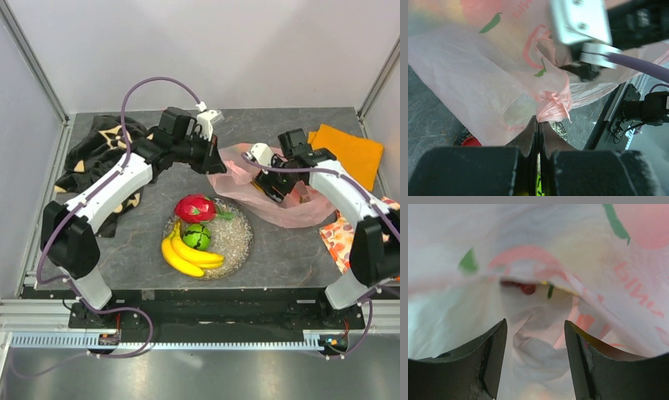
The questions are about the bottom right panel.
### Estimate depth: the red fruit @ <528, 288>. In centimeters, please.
Seen from the camera, the red fruit @ <528, 288> lies at a depth of 23.0 cm.

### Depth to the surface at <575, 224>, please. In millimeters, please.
The z-distance from the camera to the surface at <575, 224> is 207 mm.

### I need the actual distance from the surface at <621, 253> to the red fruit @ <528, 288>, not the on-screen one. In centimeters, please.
The distance from the surface at <621, 253> to the red fruit @ <528, 288> is 14.5 cm.

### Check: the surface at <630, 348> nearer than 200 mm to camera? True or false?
False.

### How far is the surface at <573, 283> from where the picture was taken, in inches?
The z-distance from the camera to the surface at <573, 283> is 9.3 in.

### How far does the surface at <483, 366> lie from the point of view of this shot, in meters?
The distance between the lens and the surface at <483, 366> is 0.084 m.

